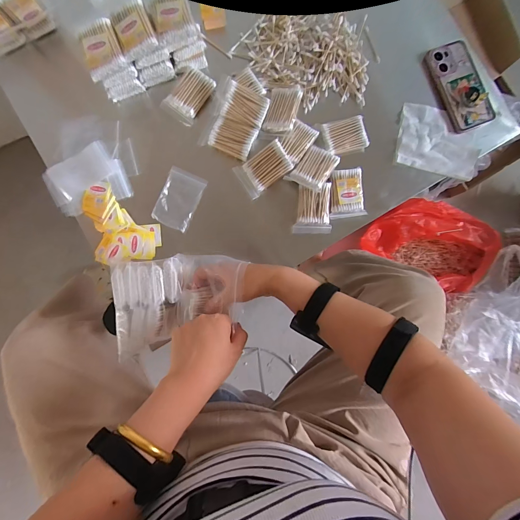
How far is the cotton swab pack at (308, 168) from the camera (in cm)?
50.3
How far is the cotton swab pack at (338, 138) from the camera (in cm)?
52.5
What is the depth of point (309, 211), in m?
0.502
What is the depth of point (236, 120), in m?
0.497
